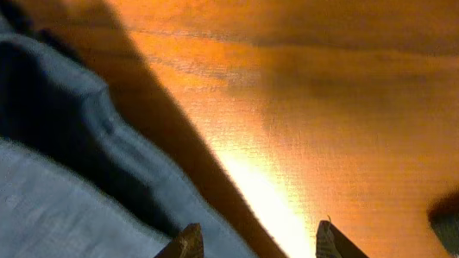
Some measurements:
From this vantage point, how far off is the blue cloth at pixel <54, 221>? A rough figure will do.
Approx. 16cm

Is the blue cloth at pixel <54, 221> located at the right of the gripper, in this picture?
No

